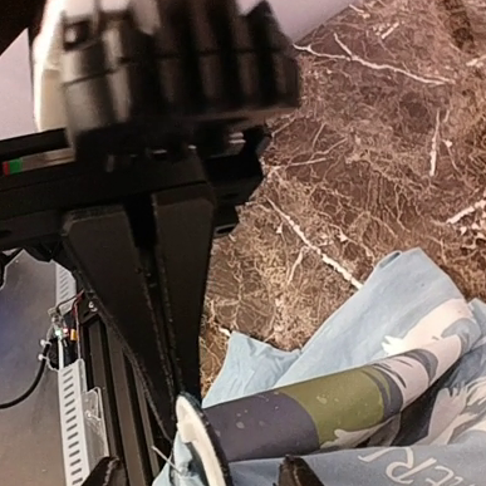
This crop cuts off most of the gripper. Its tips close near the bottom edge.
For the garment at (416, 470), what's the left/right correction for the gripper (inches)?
3.0 right
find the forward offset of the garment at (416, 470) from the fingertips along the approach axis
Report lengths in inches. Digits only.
0.9
